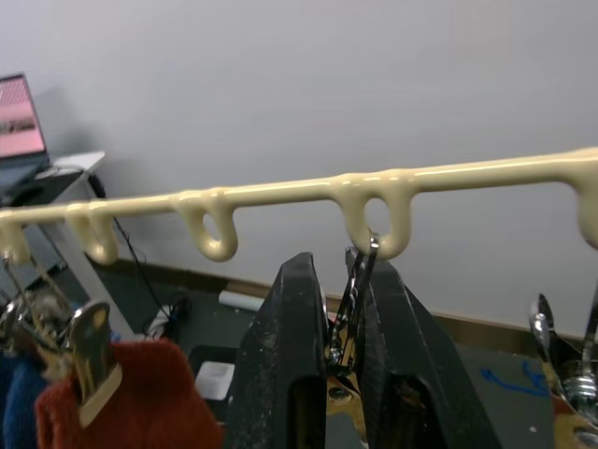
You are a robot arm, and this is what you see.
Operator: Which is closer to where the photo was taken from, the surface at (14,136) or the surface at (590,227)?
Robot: the surface at (590,227)
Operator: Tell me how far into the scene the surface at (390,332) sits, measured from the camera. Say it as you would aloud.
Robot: sixty-five millimetres
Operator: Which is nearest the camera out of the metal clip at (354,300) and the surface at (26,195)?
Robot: the metal clip at (354,300)
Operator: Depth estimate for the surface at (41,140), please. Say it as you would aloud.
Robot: nine hundred seventy-four millimetres
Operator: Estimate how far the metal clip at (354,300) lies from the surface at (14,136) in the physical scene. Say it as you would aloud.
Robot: one thousand two hundred nineteen millimetres
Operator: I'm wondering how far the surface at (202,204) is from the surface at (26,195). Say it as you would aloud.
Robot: nine hundred seventy millimetres
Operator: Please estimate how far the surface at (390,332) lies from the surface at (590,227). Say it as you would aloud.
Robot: forty-one millimetres
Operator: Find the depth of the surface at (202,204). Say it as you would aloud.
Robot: eighty-nine millimetres
